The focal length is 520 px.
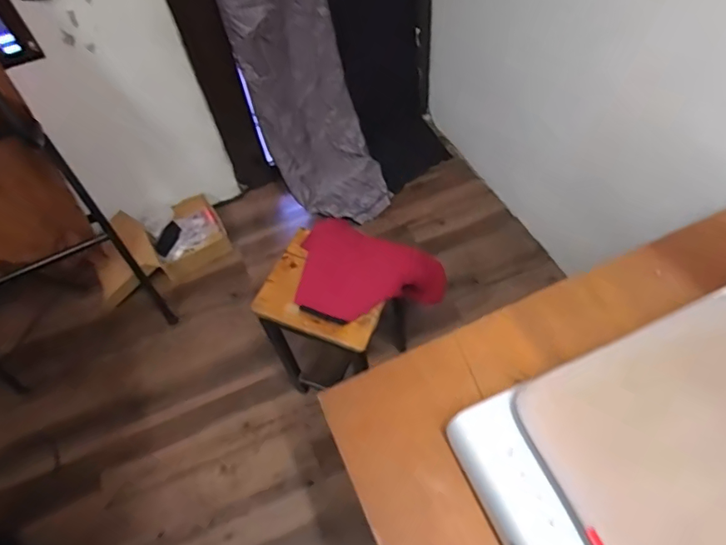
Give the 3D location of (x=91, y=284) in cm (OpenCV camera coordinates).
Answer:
(-102.2, 4.5, 194.5)

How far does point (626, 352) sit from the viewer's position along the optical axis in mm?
687

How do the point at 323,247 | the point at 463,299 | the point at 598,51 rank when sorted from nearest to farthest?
the point at 323,247, the point at 463,299, the point at 598,51

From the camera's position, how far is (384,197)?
2.076 meters

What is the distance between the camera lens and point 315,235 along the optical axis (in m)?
1.302

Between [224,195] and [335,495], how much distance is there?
1292 mm

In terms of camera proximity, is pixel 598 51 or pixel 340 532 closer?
pixel 340 532

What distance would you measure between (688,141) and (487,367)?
1578mm

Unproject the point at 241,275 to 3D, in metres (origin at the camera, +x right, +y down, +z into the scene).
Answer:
(-0.464, 0.011, 1.971)

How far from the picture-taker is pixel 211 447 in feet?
5.311

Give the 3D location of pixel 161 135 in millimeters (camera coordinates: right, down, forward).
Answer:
(-730, -495, 1870)

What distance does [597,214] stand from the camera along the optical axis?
2.123 metres

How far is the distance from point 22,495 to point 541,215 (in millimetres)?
2151

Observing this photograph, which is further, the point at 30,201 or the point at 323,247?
the point at 30,201

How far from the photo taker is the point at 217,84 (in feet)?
6.148

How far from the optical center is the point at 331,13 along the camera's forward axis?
1810 mm

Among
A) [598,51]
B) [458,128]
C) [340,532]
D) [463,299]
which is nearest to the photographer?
[340,532]

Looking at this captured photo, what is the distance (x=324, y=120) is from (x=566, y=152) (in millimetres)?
1008

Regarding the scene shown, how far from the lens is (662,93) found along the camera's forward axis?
73.84 inches

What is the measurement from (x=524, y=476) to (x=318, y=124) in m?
1.631

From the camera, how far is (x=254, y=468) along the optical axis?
5.101ft

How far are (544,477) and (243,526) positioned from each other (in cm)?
109.0

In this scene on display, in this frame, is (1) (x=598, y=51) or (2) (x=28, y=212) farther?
(1) (x=598, y=51)
